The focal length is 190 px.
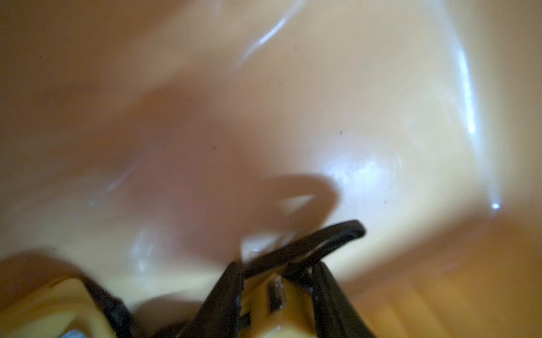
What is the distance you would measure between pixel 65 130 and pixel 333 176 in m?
0.10

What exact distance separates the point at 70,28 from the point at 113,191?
2.13 inches

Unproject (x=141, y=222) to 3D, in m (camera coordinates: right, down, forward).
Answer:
(-0.059, 0.024, 0.085)

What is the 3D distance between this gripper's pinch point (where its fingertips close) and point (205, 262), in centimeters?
3.4

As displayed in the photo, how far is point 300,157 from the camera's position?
0.08 m

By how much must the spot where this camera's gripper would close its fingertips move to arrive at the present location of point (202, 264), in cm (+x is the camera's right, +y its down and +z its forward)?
(-3.6, -0.3, 0.1)

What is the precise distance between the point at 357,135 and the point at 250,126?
41 millimetres

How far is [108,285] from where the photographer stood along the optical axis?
0.10 metres

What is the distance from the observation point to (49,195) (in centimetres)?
7.9

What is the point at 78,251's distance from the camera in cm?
9.1

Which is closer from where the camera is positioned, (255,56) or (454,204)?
(255,56)

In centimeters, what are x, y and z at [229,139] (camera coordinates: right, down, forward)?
(-1.6, -0.9, 7.3)

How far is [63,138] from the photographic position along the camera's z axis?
0.07 metres

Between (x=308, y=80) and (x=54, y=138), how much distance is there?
0.311 feet

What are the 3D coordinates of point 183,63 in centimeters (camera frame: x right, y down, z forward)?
(-2.9, -3.1, 6.2)

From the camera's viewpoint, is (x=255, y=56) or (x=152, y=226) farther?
(x=152, y=226)

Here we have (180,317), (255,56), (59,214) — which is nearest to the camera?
(255,56)

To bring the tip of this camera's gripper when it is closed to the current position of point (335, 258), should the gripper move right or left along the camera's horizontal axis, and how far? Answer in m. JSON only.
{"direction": "right", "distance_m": 0.033}

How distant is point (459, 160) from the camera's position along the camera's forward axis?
3.14 inches

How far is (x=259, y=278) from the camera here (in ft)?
0.32

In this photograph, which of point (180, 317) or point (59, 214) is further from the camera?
point (180, 317)

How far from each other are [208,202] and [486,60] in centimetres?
11.5

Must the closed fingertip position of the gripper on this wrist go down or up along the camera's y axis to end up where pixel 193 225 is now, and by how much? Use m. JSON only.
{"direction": "up", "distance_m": 0.024}

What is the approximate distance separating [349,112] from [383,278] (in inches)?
3.65

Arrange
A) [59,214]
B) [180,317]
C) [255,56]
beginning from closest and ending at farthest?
[255,56] → [59,214] → [180,317]

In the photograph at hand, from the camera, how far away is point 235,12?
0.06 m

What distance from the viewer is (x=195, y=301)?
10.8cm
